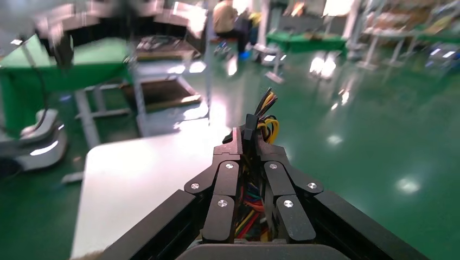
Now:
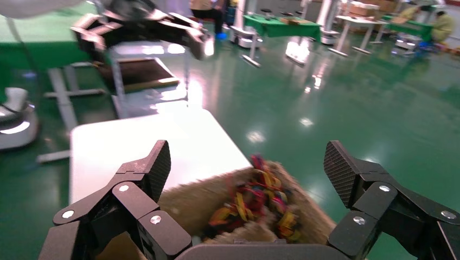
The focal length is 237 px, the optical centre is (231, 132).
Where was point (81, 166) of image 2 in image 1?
[92, 187]
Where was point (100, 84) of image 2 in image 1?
[125, 105]
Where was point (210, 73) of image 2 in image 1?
[234, 91]
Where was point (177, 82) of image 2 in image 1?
[200, 100]
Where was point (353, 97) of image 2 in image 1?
[387, 112]
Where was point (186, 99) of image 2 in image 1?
[208, 117]
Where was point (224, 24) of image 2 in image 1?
[247, 44]
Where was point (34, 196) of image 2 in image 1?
[56, 217]
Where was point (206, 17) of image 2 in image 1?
[229, 37]
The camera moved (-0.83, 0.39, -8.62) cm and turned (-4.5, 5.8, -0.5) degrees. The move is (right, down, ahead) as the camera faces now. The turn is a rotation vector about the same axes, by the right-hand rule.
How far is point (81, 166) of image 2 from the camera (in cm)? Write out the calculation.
Match in image 1: (92, 187)
Lens distortion: small
Without the rotation = (92, 187) rotated by (4.5, -5.8, 0.5) degrees = (60, 169)
Disparity in x = 60 − 81 = -21 px
Pixels from centre = 60 − 231 = -171 px
Depth = (focal length × move right − pixels from centre × move ahead) ÷ disparity = (237 × (-0.83) − (-171) × (-8.62)) ÷ (-21) = (-196.71 − 1474.02) ÷ (-21) = -1670.73 ÷ (-21) = 79.6 cm
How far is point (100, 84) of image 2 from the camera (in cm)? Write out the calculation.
Match in image 1: (125, 105)
Lens distortion: small
Without the rotation = (125, 105) rotated by (4.5, -5.8, 0.5) degrees = (93, 83)
Disparity in x = 93 − 100 = -7 px, too small to triangulate
Depth by eye ≈ 253.8 cm
